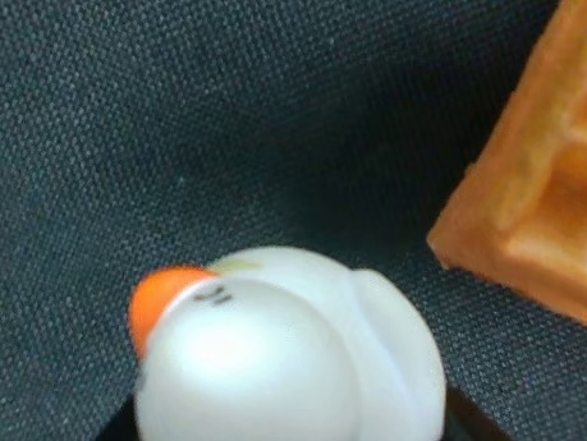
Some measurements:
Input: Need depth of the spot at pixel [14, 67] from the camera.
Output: Approximately 174 mm.
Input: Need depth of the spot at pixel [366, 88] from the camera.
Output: Approximately 179 mm.
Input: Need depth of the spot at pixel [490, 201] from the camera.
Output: Approximately 158 mm.
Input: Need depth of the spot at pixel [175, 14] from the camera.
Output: Approximately 175 mm.
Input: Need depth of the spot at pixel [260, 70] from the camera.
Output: Approximately 177 mm.
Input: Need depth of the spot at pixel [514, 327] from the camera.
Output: Approximately 188 mm.
